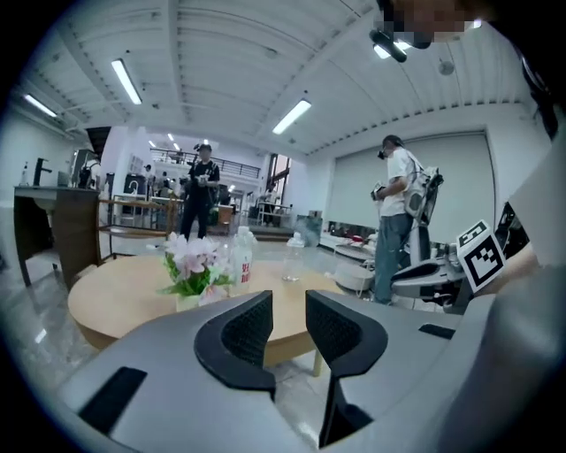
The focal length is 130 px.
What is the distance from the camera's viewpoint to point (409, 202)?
2.693 feet

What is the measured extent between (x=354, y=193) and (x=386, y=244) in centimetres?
235.8

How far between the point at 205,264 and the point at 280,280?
1.159 feet

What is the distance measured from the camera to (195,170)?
5.405 ft

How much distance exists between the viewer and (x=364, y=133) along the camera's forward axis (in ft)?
7.950

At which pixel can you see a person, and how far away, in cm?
(397, 213), 86.9 cm

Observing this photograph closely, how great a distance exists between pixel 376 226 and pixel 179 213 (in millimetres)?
4555

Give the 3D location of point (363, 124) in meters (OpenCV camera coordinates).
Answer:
(1.639, -2.119, 2.198)

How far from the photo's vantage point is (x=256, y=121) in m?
2.747

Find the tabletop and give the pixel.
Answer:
[115, 296]

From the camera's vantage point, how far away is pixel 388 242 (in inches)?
36.48

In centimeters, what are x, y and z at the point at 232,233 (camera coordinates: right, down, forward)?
(-149.2, 24.6, 359.2)

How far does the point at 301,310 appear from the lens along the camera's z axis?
0.367 meters

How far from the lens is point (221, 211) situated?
307.7 centimetres

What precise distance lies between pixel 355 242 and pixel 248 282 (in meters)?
2.733

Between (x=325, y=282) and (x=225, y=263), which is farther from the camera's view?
(x=325, y=282)

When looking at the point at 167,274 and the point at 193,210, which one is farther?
the point at 193,210

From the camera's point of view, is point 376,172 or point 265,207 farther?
point 265,207

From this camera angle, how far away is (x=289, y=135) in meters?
3.230
